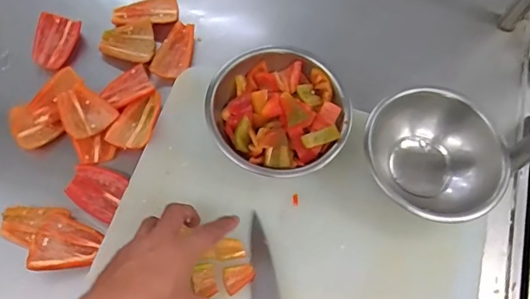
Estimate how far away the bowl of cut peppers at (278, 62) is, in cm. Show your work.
Edges: (204, 109), (352, 109)
Physical span ≈ 16.7 cm
Span in the image = 352 - 204 = 148 px
Focal length ≈ 450 px
Depth = focal length · physical span / span in the image = 450 · 16.7 / 148 = 50.8 cm
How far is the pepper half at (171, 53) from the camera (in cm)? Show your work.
Edges: (190, 24), (163, 78)
Physical span ≈ 7.9 cm
Span in the image = √((190 - 163)² + (78 - 24)²) = 60 px
Depth = focal length · physical span / span in the image = 450 · 7.9 / 60 = 59.2 cm
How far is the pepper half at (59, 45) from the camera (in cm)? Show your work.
Edges: (62, 16), (48, 70)
Physical span ≈ 7.2 cm
Span in the image = √((62 - 48)² + (70 - 16)²) = 56 px
Depth = focal length · physical span / span in the image = 450 · 7.2 / 56 = 57.9 cm
